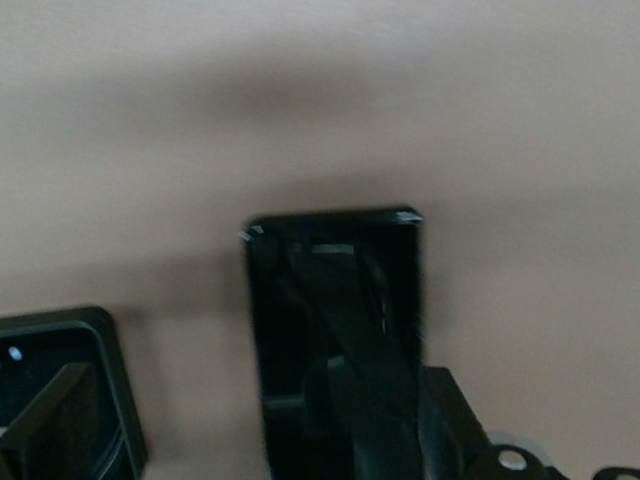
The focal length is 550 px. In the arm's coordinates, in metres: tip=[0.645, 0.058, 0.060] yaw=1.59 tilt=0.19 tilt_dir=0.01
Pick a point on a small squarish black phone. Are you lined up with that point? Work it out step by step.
Small squarish black phone: pixel (7, 369)
Spot straight below the gripper: (268, 286)
Offset right in the picture ≈ -0.109 m
Offset up in the picture ≈ -0.034 m
Picture right, in the arm's axes = (cos(yaw), sin(yaw)) = (cos(1.59), sin(1.59)) = (-0.019, 1.000)
Picture up, in the arm's axes = (-sin(yaw), cos(yaw)) = (-1.000, -0.019)
Move = offset right × picture right + offset up × picture up = -0.109 × (-0.019, 1.000) + (-0.034) × (-1.000, -0.019) = (0.036, -0.108) m
New position = tip + move = (0.645, 0.058) + (0.036, -0.108) = (0.681, -0.050) m
Length of the move = √(0.036² + (-0.108)²) = 0.114 m
Lined up (within 0.02 m)? 0.114 ≥ 0.02, so no
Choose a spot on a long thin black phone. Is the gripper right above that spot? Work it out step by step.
Long thin black phone: pixel (325, 308)
Spot straight below the gripper: (268, 286)
Offset right in the picture ≈ 0.023 m
Offset up in the picture ≈ -0.010 m
Picture right, in the arm's axes = (cos(yaw), sin(yaw)) = (cos(1.59), sin(1.59)) = (-0.019, 1.000)
Picture up, in the arm's axes = (-sin(yaw), cos(yaw)) = (-1.000, -0.019)
Move = offset right × picture right + offset up × picture up = 0.023 × (-0.019, 1.000) + (-0.010) × (-1.000, -0.019) = (0.010, 0.023) m
New position = tip + move = (0.645, 0.058) + (0.010, 0.023) = (0.655, 0.081) m
Length of the move = √(0.010² + 0.023²) = 0.025 m
Lined up (within 0.02 m)? 0.025 ≥ 0.02, so no
